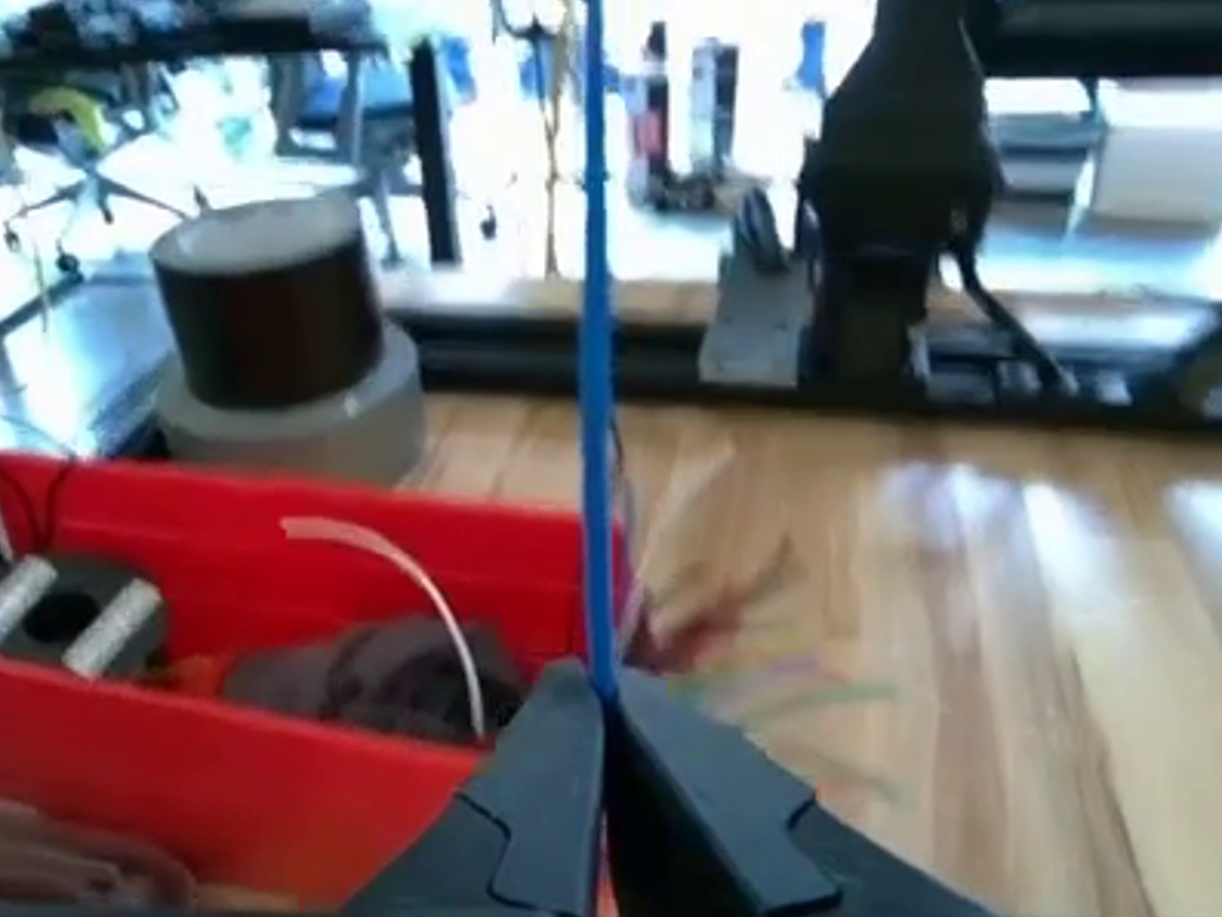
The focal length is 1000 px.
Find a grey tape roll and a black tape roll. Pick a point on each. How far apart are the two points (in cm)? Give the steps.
Grey tape roll: pixel (343, 435), depth ≈ 44.2 cm
Black tape roll: pixel (263, 266), depth ≈ 41.6 cm
Difference across the image ≈ 7.4 cm
Depth difference = 44.2 - 41.6 = 2.6 cm
Total distance = sqrt(difference across the image^2 + depth difference^2) = sqrt(7.4^2 + 2.6^2) = 7.8 cm
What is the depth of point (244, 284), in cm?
41.8
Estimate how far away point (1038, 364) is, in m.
0.468
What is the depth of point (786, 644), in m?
0.334
